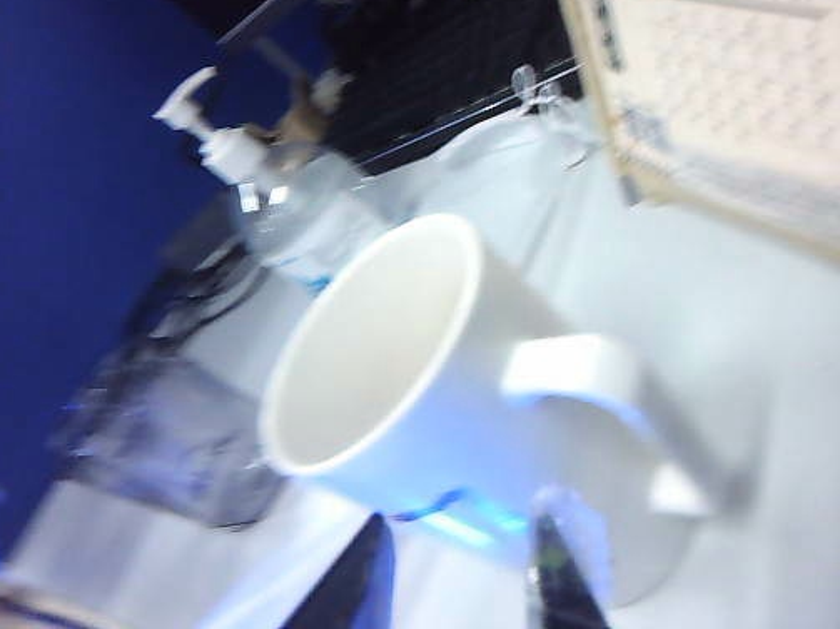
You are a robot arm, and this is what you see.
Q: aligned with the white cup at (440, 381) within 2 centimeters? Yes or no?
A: No
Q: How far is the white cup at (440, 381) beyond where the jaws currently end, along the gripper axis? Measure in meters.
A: 0.07 meters
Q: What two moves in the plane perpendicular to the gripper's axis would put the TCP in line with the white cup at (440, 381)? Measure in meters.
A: Left 0.01 meters, down 0.04 meters
